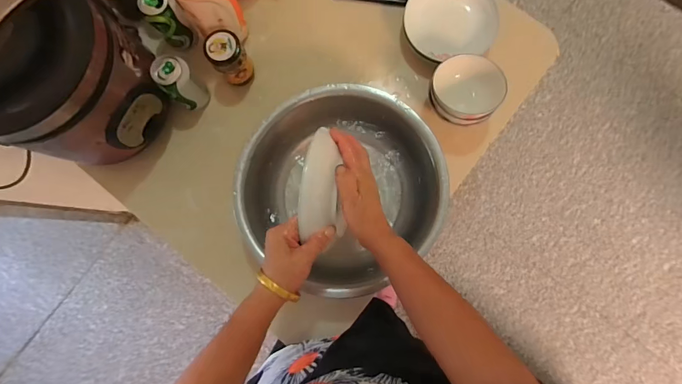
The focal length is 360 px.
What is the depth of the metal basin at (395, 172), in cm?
62.6
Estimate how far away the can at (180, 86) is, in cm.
65.3
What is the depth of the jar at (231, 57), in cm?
65.9
